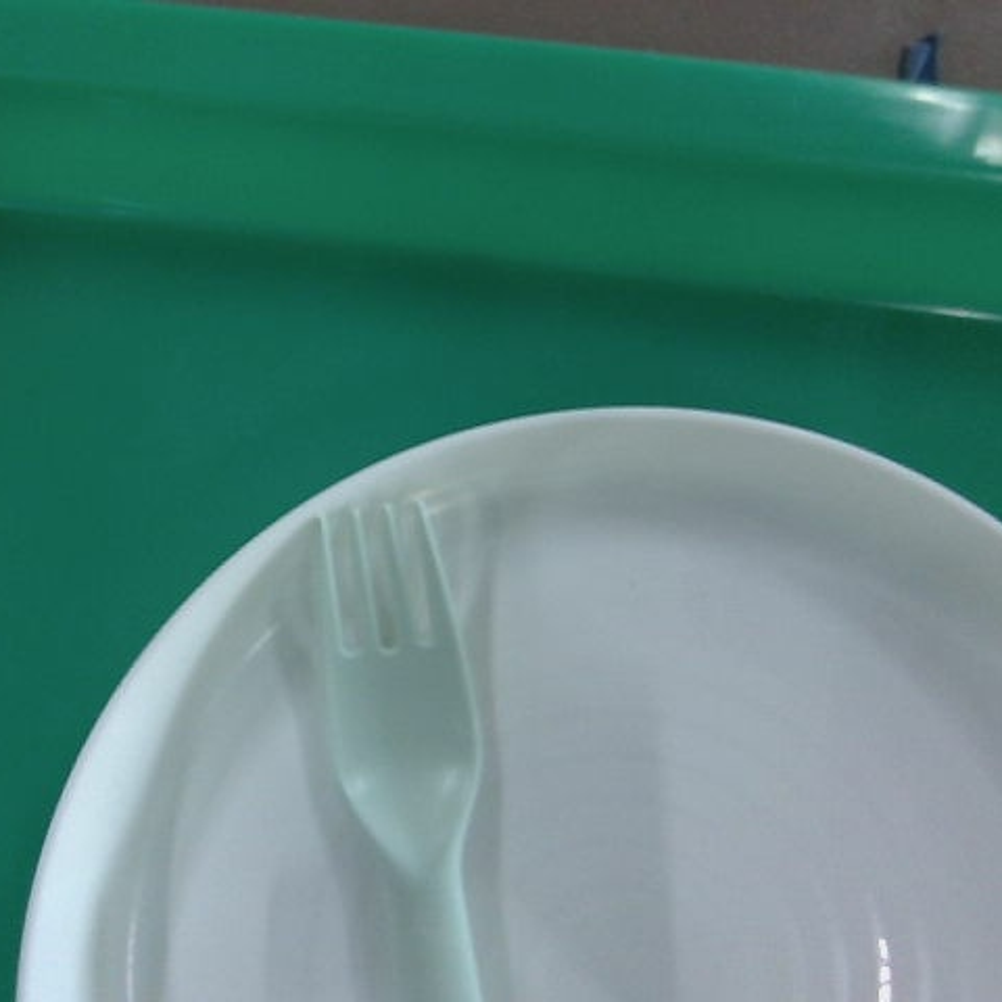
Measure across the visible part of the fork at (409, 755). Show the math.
True span ≈ 2.4 cm
Edges: (336, 767), (480, 745)
Span in the image = √((480 - 336)² + (767 - 745)²) = 146 px
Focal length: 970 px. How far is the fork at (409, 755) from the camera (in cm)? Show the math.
Distance = focal length × true span / span in the image = 970 × 2.4 / 146 = 15.9 cm
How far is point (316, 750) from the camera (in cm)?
15.9
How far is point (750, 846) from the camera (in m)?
0.157
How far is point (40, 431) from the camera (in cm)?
16.5
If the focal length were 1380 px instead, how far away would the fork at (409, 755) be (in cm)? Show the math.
Distance = focal length × true span / span in the image = 1380 × 2.4 / 146 = 22.7 cm
